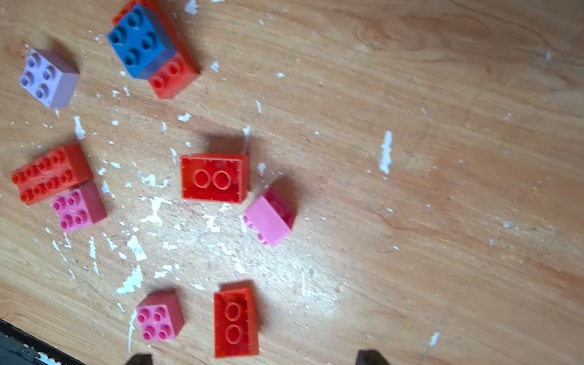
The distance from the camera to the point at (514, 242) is 242 millimetres.
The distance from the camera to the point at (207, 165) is 239 millimetres.
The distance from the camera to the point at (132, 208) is 275 millimetres.
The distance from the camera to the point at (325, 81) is 234 millimetres.
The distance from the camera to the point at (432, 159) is 237 millimetres.
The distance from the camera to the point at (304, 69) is 234 millimetres.
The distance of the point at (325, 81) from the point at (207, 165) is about 103 millimetres.
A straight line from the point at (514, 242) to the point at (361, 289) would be 108 millimetres long.
